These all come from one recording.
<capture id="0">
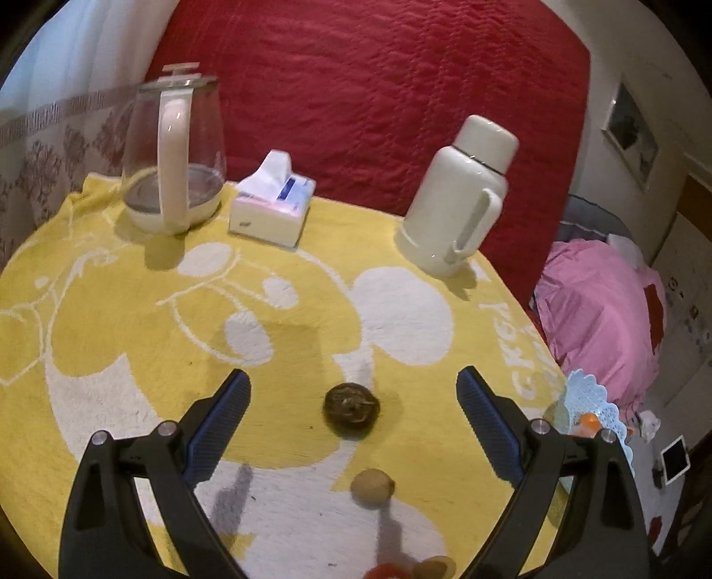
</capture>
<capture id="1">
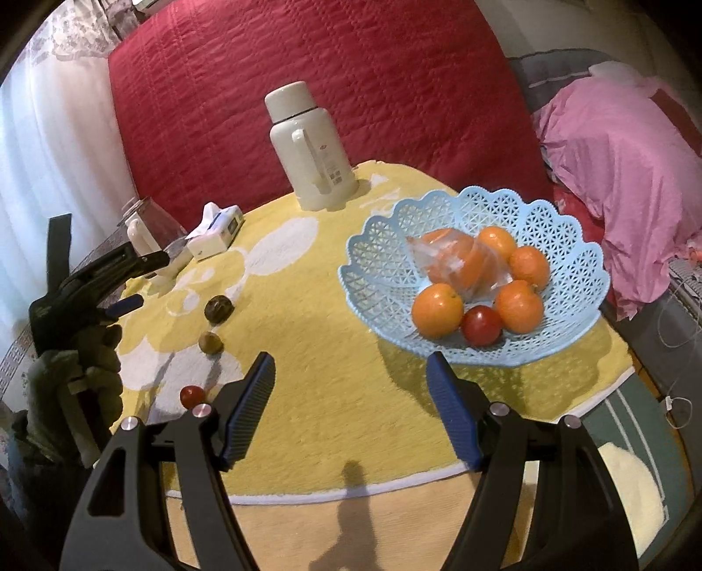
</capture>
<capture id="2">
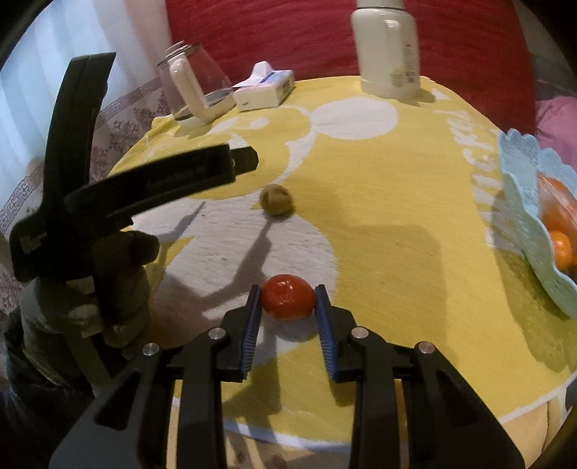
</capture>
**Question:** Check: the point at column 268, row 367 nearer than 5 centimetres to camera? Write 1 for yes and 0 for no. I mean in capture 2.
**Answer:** 0

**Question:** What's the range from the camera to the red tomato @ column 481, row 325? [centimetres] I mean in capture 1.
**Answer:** 16.7 centimetres from the camera.

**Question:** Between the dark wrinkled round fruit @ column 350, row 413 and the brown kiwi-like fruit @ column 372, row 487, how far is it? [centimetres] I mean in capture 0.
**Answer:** roughly 5.8 centimetres

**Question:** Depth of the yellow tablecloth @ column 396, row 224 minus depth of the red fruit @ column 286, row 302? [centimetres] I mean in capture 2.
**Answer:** 5.0 centimetres behind.

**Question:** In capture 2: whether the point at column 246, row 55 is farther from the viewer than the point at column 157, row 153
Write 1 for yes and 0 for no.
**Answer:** 1

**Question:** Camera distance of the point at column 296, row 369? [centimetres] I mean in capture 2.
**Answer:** About 11.1 centimetres from the camera.

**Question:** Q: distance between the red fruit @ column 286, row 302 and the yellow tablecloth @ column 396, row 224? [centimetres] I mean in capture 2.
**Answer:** About 10.9 centimetres, straight-line.

